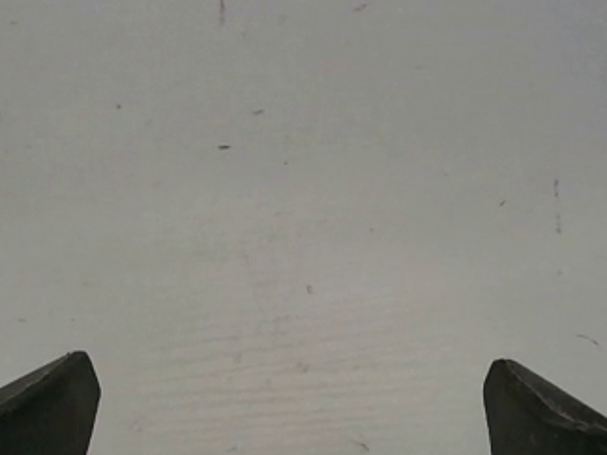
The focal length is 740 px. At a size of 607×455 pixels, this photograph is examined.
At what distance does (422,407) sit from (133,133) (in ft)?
0.56

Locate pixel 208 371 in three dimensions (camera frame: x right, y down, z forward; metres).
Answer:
(-0.037, 0.057, 0.288)

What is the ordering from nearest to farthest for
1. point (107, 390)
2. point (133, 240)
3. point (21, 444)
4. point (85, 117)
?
point (21, 444)
point (107, 390)
point (133, 240)
point (85, 117)

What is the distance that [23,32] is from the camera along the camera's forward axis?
348 millimetres

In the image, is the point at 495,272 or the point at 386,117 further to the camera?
the point at 386,117

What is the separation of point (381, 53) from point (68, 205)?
0.15 m

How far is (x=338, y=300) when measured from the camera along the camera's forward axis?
29.6 centimetres

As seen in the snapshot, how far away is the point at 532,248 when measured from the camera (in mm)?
300

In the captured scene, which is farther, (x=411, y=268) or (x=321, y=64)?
(x=321, y=64)

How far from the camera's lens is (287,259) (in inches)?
11.92

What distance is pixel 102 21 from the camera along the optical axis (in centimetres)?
34.8

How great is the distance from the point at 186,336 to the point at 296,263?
5.4 cm

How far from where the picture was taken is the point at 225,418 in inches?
11.06

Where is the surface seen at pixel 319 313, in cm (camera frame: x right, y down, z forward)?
(0.6, 3.5, 29.4)

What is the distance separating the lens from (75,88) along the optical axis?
33.6cm

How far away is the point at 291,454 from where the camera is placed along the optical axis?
27.5 cm

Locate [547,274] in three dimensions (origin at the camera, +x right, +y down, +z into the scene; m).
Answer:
(0.099, 0.019, 0.295)

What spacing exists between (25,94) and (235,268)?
12.7 cm

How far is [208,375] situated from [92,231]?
0.08m

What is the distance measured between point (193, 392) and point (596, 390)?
15.7 cm

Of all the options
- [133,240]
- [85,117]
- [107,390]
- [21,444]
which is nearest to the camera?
[21,444]

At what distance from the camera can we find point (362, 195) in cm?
31.1

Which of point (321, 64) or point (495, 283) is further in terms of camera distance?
point (321, 64)
